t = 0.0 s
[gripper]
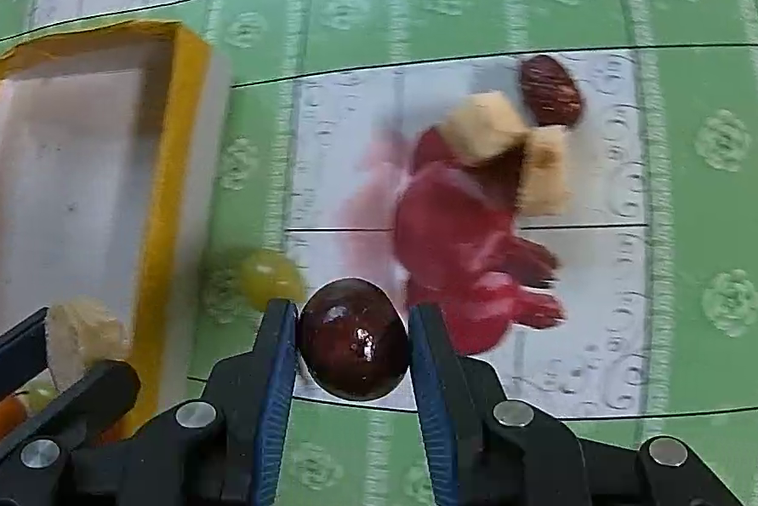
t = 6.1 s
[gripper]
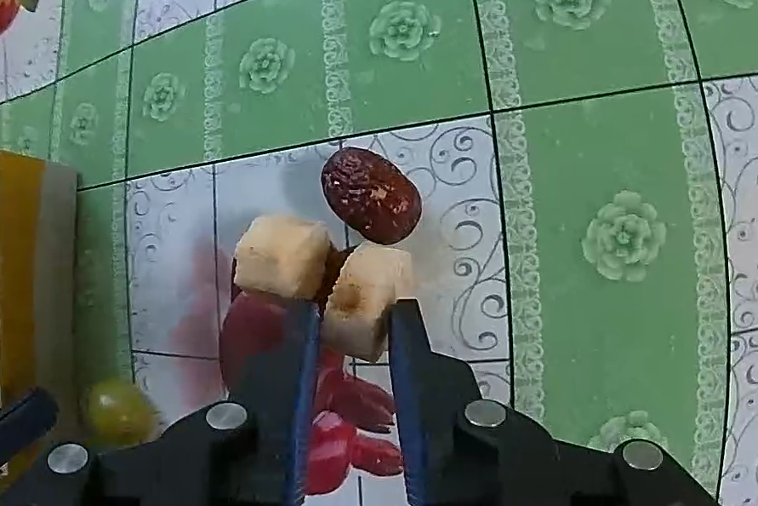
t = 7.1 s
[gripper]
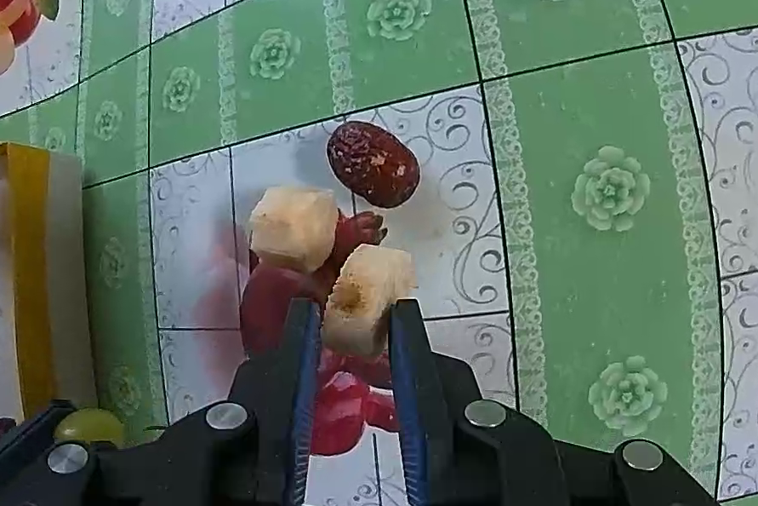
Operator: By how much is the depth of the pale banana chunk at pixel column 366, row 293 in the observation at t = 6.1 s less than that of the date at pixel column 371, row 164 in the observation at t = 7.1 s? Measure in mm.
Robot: 27 millimeters
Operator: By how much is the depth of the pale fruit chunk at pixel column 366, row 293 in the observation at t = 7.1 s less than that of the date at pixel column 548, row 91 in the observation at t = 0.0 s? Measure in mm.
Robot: 51 millimeters
